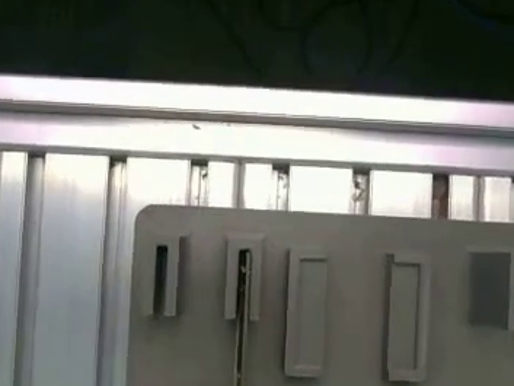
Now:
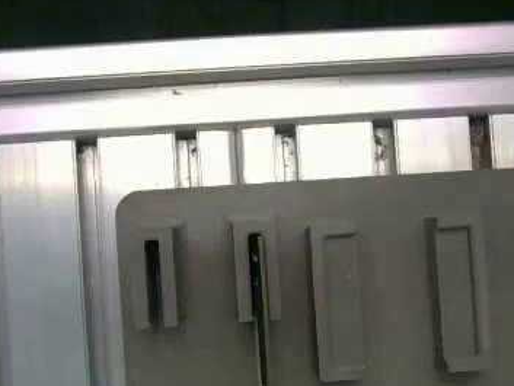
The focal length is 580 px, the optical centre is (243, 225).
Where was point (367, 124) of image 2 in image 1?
[349, 170]
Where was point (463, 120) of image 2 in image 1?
[428, 176]
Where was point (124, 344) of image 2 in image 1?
[129, 327]
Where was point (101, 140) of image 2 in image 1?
[130, 159]
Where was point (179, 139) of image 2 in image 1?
[194, 164]
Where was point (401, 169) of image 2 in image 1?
[372, 210]
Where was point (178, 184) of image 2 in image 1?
[188, 202]
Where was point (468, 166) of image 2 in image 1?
[427, 214]
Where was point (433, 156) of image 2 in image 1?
[399, 202]
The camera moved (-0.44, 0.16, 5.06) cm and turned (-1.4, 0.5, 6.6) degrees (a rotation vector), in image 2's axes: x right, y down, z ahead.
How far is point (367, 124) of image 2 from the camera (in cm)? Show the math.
Match in image 1: (349, 170)
Lens distortion: small
With the camera's turn undone = (349, 170) rotated by (1.4, -0.5, -6.6) degrees = (336, 144)
Disparity in x = 336 - 367 = -31 px
Pixels from centre = 336 - 243 = 93 px
Depth = (focal length * move right - pixels from centre * move ahead) / disparity = (580 * (-0.44) - 93 * 5.06) / (-31) = (-255.2 - 470.58) / (-31) = -725.78 / (-31) = 23.4 cm
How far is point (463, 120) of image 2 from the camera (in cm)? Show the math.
Match in image 1: (428, 176)
Lens distortion: small
With the camera's turn undone = (428, 176) rotated by (1.4, -0.5, -6.6) degrees = (415, 141)
Disparity in x = 415 - 463 = -48 px
Pixels from centre = 415 - 243 = 172 px
Depth = (focal length * move right - pixels from centre * move ahead) / disparity = (580 * (-0.44) - 172 * 5.06) / (-48) = (-255.2 - 870.32) / (-48) = -1125.52 / (-48) = 23.4 cm
